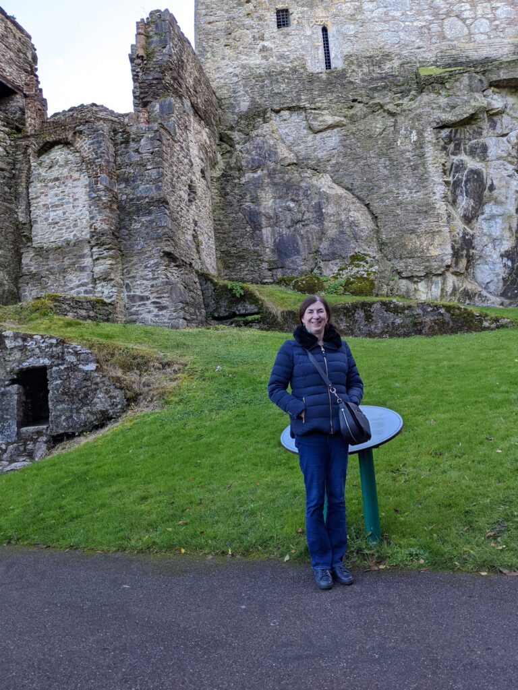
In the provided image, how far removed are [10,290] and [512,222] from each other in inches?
741

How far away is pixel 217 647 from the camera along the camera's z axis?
3.65 m

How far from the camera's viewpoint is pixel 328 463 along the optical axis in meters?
4.54

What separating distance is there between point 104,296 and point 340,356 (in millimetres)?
12956

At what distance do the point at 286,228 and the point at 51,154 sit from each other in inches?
358

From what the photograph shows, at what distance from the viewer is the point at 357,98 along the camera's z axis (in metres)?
24.3

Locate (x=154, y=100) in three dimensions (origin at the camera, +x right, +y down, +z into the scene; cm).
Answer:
(-335, -787, 1819)

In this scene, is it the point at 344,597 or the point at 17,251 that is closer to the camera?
the point at 344,597

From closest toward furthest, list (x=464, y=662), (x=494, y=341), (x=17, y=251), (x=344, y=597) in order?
1. (x=464, y=662)
2. (x=344, y=597)
3. (x=494, y=341)
4. (x=17, y=251)

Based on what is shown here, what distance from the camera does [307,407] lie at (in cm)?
446

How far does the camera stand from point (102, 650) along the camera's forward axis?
3740mm

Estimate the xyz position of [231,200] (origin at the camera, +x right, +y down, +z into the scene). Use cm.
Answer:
(-111, -587, 2294)

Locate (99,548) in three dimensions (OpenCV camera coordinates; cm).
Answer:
(-167, 213, 591)

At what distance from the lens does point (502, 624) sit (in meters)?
3.62

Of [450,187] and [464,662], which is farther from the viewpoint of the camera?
[450,187]

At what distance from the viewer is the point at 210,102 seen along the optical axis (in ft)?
75.5

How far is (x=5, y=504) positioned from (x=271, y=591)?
4.75 m

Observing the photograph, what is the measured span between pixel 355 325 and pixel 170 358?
285 inches

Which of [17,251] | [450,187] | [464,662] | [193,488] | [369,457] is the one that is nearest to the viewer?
[464,662]

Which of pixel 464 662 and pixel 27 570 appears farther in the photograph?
pixel 27 570

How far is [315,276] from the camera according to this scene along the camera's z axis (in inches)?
847

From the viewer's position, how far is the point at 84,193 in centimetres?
1730

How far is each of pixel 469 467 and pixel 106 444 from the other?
554 cm
